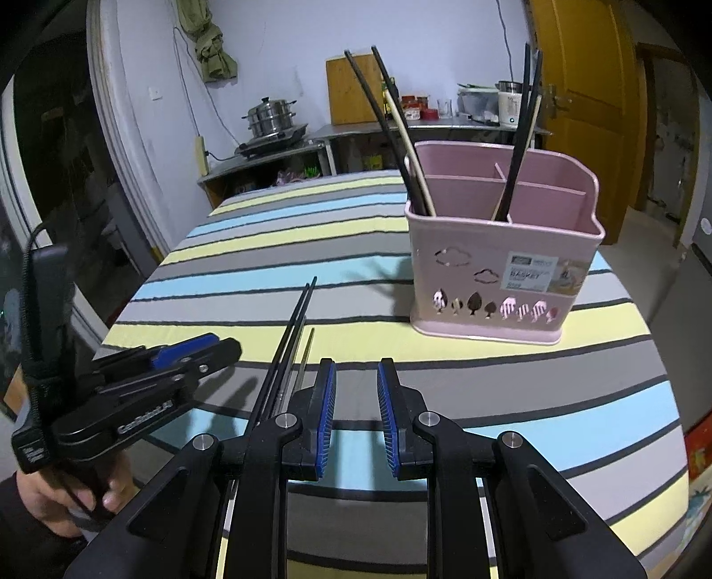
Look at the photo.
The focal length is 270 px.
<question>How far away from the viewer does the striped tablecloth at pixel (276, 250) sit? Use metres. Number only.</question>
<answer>0.39</answer>
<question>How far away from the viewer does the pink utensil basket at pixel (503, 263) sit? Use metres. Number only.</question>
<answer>0.16</answer>
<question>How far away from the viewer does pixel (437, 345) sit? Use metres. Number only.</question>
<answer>0.22</answer>
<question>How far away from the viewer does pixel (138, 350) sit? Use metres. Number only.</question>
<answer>0.16</answer>
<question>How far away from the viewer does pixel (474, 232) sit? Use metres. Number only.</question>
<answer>0.15</answer>
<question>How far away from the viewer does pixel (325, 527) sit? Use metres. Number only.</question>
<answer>0.13</answer>
